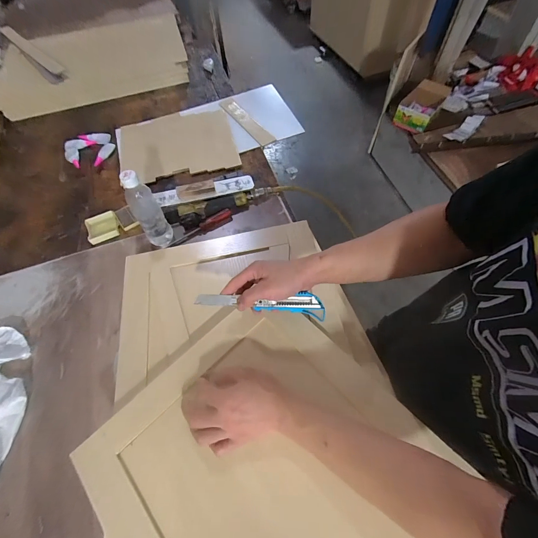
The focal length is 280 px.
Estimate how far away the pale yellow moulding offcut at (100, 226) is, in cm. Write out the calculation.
Edge pixels: (87, 233), (118, 222)
Physical size across the line of sight ≈ 8.6 cm
Apparent size = sqrt((118 - 87)^2 + (233 - 222)^2) = 33 px
Distance = focal length * physical size / apparent size = 280 * 8.6 / 33 = 73.0 cm
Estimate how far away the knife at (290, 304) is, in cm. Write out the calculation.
Edge pixels: (200, 294), (325, 311)
Physical size across the line of sight ≈ 19.9 cm
Apparent size = sqrt((325 - 200)^2 + (311 - 294)^2) = 126 px
Distance = focal length * physical size / apparent size = 280 * 19.9 / 126 = 44.2 cm
